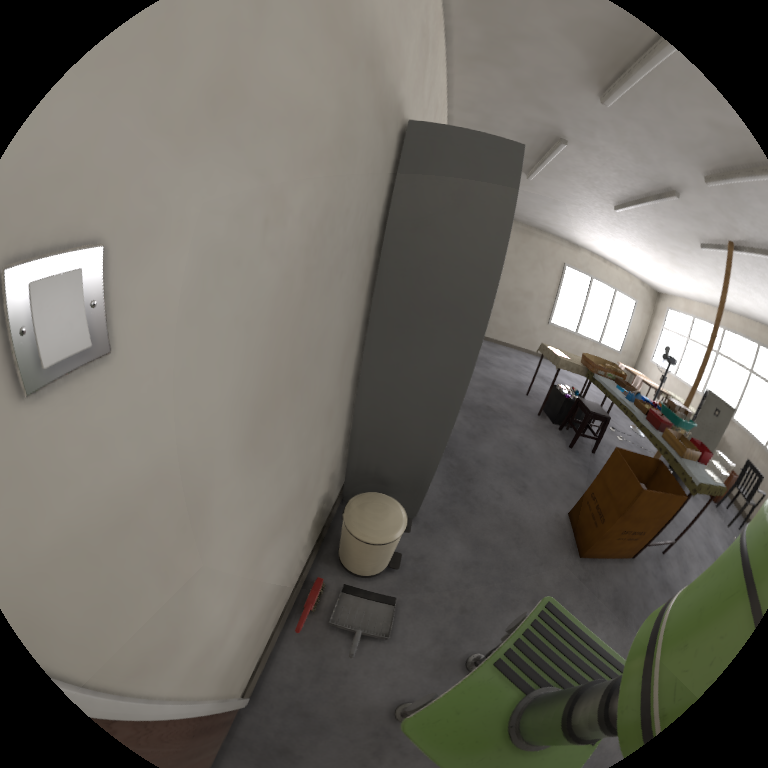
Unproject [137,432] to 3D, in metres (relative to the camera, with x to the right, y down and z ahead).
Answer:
(-0.234, 0.046, 0.175)

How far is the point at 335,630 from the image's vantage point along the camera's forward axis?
0.739 metres

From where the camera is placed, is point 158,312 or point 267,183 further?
point 267,183

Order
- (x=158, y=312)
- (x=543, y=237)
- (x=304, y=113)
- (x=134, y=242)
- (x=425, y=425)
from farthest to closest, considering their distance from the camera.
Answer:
1. (x=543, y=237)
2. (x=425, y=425)
3. (x=304, y=113)
4. (x=158, y=312)
5. (x=134, y=242)

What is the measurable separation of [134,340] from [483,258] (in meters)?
0.919

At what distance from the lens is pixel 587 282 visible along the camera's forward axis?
4706mm

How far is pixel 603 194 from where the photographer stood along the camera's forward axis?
6.079 feet

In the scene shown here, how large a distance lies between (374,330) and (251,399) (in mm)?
655

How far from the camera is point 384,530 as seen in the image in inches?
34.33

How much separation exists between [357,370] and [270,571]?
2.578ft

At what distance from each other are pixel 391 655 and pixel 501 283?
6.225m

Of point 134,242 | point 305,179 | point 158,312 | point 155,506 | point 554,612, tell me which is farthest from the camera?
point 554,612

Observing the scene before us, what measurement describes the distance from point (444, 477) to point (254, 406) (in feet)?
5.150

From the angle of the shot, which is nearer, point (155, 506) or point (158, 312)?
point (158, 312)

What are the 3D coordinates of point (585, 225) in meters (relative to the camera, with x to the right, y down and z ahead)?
(3.454, -2.717, 3.106)

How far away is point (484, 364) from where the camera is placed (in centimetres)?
415.3

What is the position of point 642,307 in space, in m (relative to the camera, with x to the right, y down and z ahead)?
(6.707, -1.985, 4.444)

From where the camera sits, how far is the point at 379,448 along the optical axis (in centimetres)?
118.5

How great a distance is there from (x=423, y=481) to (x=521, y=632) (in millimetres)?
831

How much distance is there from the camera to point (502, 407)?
2.841m

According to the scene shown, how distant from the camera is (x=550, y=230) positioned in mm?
4308

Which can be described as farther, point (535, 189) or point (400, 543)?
point (535, 189)

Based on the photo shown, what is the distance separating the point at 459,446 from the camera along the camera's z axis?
80.94 inches
